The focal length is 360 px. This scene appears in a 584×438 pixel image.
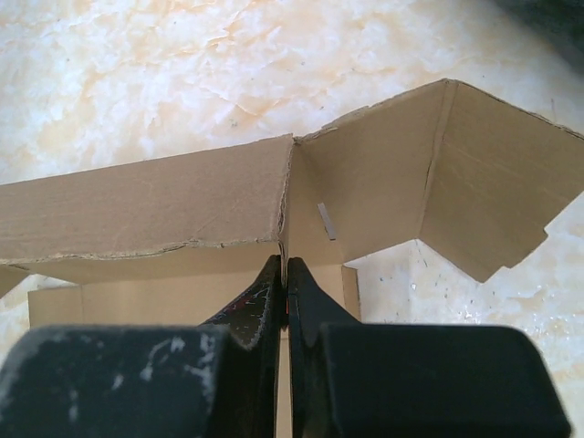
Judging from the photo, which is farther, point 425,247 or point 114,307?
point 114,307

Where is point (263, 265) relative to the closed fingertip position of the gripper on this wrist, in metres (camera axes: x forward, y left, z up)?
(0.166, 0.021, -0.019)

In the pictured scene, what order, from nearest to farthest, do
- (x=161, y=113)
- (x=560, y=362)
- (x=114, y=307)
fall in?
1. (x=560, y=362)
2. (x=114, y=307)
3. (x=161, y=113)

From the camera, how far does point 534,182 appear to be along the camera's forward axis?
0.17 meters

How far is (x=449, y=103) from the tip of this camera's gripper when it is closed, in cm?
10.9

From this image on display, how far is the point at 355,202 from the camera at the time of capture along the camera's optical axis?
0.729 ft

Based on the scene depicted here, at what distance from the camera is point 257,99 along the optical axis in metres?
0.35

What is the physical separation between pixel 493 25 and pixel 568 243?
0.20 meters

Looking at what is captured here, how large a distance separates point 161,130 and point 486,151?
0.31 metres

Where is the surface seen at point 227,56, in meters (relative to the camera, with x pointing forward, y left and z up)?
(0.365, 0.066, 0.170)

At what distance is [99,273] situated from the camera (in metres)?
0.33

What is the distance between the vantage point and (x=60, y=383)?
0.03 meters

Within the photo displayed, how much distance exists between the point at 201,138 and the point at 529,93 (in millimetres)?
297

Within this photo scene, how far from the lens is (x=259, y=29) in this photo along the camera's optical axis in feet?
1.19

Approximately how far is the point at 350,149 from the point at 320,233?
0.256 ft

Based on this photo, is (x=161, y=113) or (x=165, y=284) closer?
(x=165, y=284)

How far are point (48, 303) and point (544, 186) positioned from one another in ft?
1.38

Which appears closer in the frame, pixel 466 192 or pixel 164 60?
pixel 466 192

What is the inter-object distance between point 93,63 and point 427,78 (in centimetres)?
36.0

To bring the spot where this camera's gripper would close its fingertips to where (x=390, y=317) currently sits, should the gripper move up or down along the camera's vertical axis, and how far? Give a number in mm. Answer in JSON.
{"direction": "down", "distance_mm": 58}

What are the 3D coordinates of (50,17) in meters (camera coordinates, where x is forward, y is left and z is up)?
(0.427, 0.291, 0.246)

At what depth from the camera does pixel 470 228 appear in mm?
230

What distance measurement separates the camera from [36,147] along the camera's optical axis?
39.9cm

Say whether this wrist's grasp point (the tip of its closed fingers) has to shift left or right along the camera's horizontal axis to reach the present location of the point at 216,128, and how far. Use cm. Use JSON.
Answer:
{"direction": "left", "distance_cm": 7.1}

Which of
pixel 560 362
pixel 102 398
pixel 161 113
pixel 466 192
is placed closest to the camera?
pixel 102 398

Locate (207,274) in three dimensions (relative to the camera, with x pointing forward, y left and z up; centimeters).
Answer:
(32.6, 7.7, -4.8)

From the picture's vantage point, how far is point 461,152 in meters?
0.18
